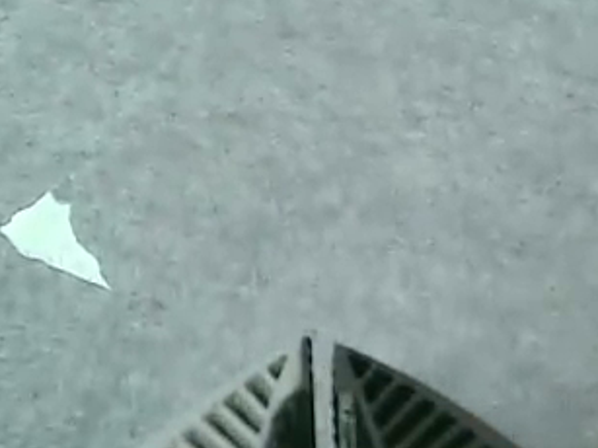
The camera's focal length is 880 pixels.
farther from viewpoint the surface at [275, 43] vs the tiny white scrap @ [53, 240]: The surface at [275, 43].
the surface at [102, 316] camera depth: 23 centimeters.
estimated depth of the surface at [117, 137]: 25 centimeters.
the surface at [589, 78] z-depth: 28 centimeters.
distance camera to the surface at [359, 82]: 27 centimeters.
